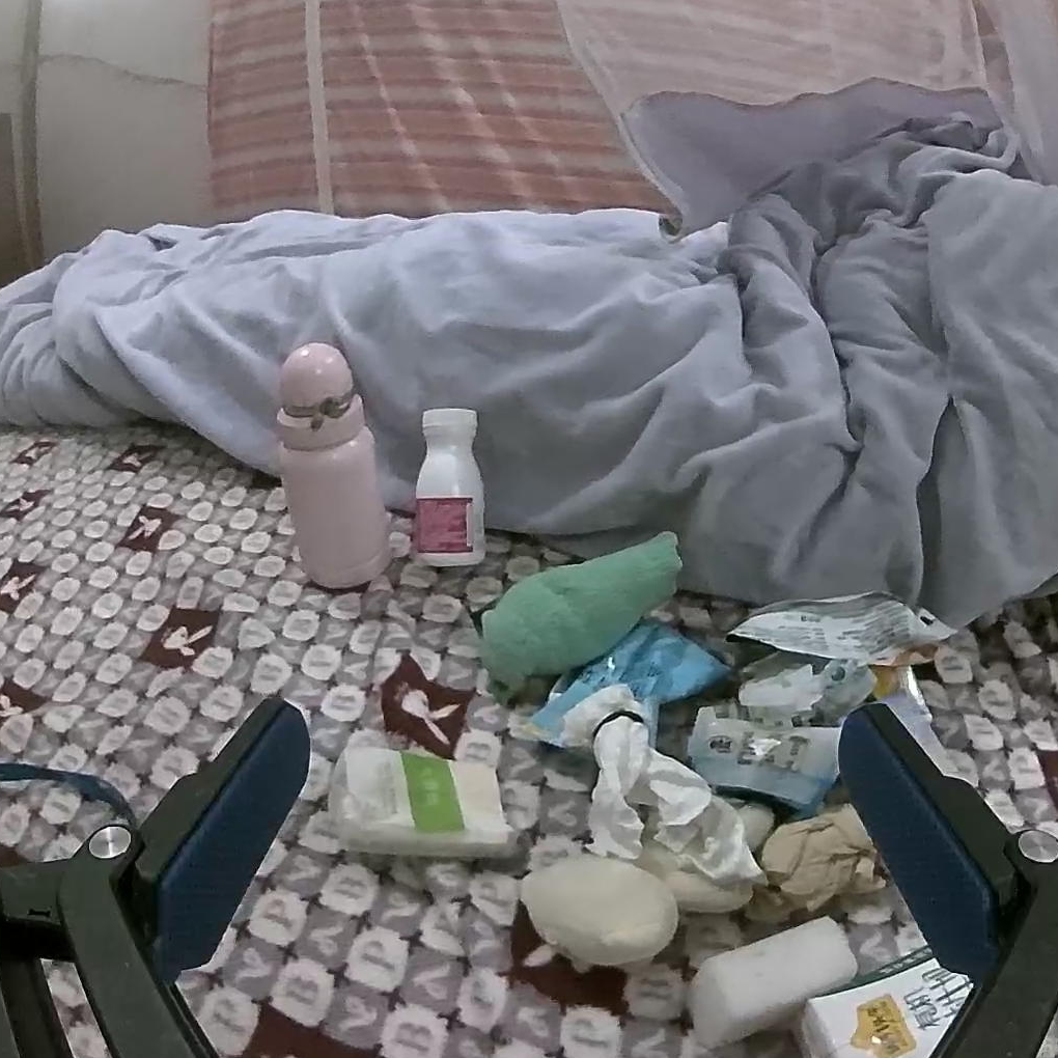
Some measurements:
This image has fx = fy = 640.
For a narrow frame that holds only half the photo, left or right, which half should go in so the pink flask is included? Left.
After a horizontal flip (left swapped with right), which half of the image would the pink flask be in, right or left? Right.
